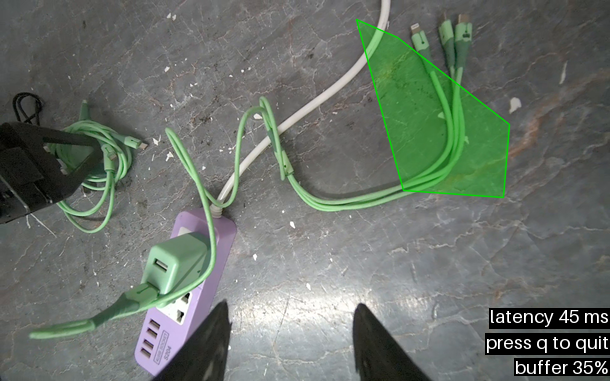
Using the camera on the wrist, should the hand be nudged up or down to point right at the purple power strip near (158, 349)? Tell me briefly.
Shift down.
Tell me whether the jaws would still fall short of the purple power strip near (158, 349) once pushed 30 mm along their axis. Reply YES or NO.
YES.
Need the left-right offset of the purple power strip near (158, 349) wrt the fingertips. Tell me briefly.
131 mm left, approximately.
